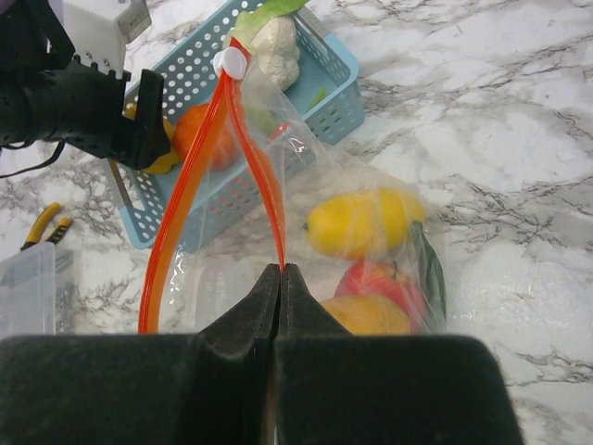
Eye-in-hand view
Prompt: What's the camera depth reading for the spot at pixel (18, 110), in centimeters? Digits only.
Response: 26.7

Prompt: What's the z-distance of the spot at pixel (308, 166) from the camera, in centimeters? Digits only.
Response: 42.4

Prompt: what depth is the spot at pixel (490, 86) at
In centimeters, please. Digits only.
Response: 37.3

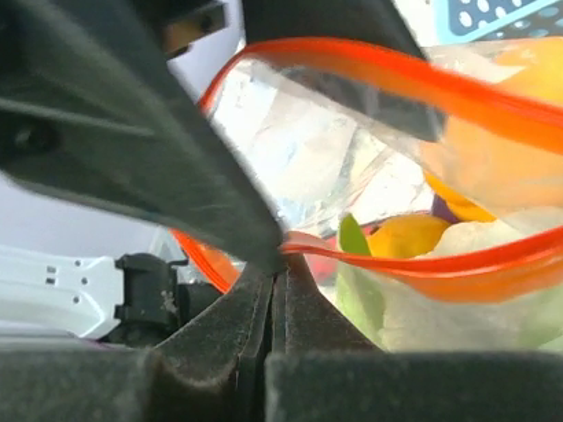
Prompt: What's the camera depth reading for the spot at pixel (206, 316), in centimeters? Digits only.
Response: 9.6

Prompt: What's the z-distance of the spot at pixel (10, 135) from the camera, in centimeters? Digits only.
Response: 13.2

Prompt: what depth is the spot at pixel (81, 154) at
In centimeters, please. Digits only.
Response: 13.4

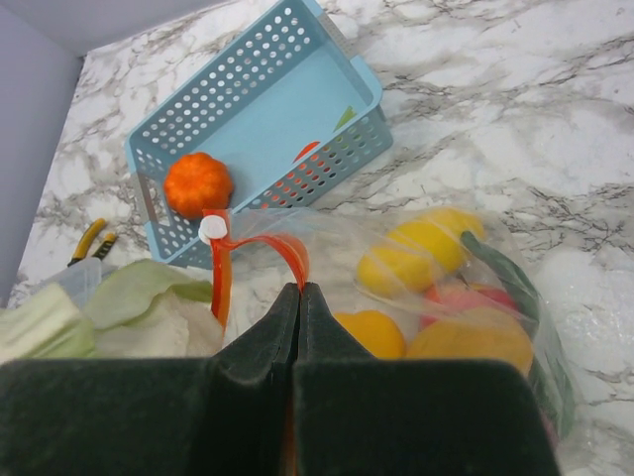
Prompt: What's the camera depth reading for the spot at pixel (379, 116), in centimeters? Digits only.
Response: 37.0

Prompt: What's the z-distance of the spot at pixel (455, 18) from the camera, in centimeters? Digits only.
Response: 43.7

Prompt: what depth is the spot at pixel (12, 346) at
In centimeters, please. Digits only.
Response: 11.4

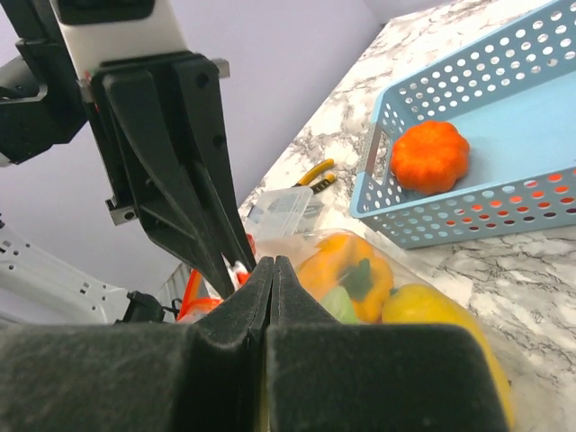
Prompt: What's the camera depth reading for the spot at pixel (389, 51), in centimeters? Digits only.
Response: 70.6

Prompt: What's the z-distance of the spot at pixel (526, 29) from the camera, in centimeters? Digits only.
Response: 35.1

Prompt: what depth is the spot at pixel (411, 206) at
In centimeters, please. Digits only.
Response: 31.4

